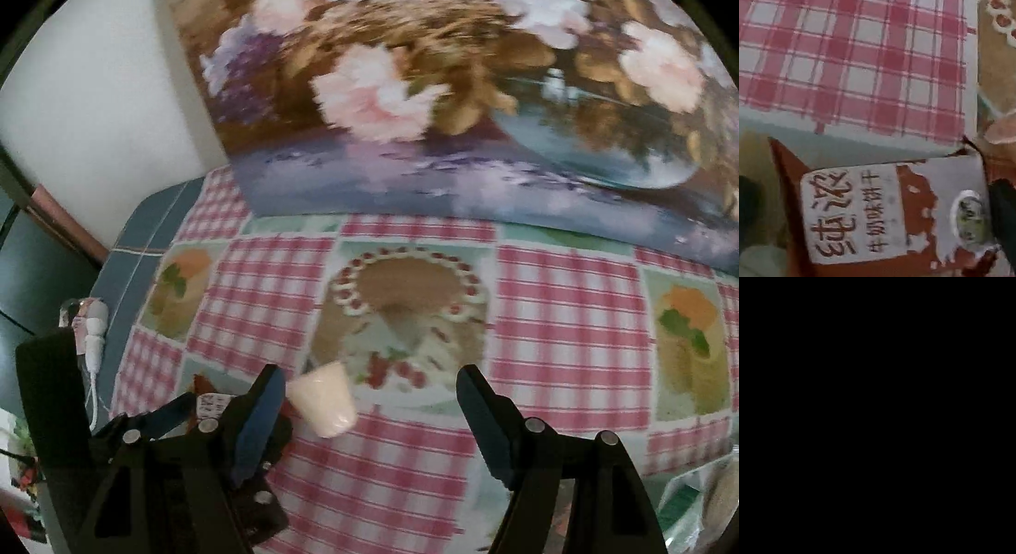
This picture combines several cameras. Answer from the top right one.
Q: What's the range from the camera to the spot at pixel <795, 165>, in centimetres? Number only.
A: 10.8
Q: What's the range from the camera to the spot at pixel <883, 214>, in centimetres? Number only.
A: 10.4
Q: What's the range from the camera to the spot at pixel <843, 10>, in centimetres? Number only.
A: 15.0
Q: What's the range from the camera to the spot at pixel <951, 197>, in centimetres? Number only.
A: 10.8
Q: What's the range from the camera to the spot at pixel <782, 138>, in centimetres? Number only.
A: 13.0
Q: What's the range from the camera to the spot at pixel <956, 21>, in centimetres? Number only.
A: 15.7
